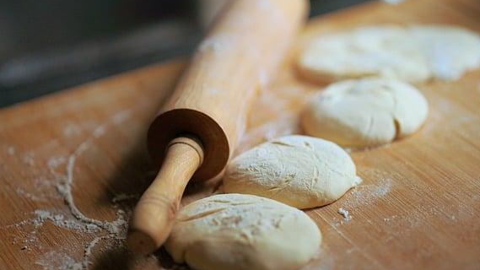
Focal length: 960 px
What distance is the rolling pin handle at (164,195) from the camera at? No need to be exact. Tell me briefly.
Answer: Roughly 654 mm.
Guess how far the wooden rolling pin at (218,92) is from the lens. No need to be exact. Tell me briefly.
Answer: About 740 mm.
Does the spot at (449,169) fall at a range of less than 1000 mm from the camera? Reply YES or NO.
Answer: YES.
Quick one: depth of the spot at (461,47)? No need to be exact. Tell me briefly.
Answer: Roughly 870 mm from the viewpoint.
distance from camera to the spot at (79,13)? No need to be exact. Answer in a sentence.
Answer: It's about 1030 mm away.
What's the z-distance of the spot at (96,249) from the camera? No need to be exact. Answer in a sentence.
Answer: It's 682 mm away.
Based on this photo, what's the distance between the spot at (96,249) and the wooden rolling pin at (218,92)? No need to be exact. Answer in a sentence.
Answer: I'd say 152 mm.
